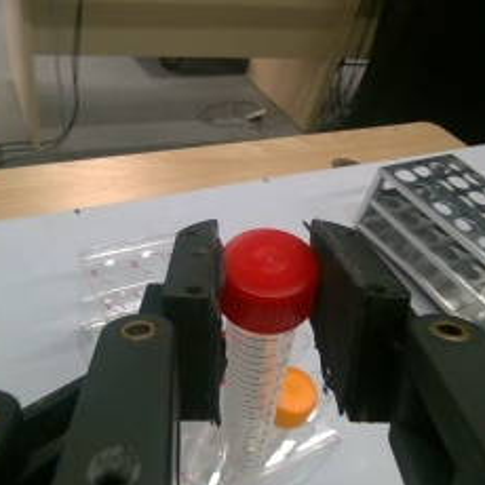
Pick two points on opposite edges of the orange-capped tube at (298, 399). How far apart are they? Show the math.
Real size ≈ 2.0 cm
Opposite edges: (292, 426), (305, 373)
Apparent size = √((305 - 292)² + (426 - 373)²) = 55 px
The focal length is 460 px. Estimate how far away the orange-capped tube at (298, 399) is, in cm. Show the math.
Depth = focal length · real size / apparent size = 460 · 2.0 / 55 = 16.7 cm
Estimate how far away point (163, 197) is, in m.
0.44
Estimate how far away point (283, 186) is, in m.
0.49
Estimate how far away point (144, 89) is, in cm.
209.0
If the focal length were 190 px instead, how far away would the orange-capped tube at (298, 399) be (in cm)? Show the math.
Depth = focal length · real size / apparent size = 190 · 2.0 / 55 = 6.9 cm
